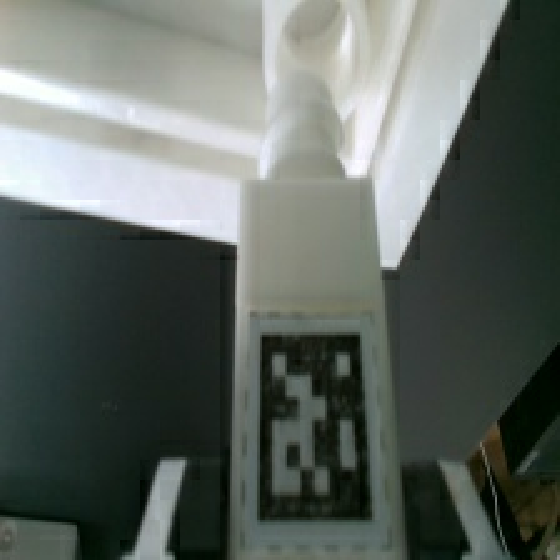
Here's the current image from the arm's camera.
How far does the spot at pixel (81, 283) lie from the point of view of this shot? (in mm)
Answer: 210 mm
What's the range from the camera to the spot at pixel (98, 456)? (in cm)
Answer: 30.3 cm
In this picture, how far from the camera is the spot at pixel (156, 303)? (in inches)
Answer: 8.7 in
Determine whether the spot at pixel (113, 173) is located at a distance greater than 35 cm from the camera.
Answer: no
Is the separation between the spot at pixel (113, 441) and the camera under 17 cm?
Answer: no
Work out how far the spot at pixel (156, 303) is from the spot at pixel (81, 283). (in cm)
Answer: 3.8 cm
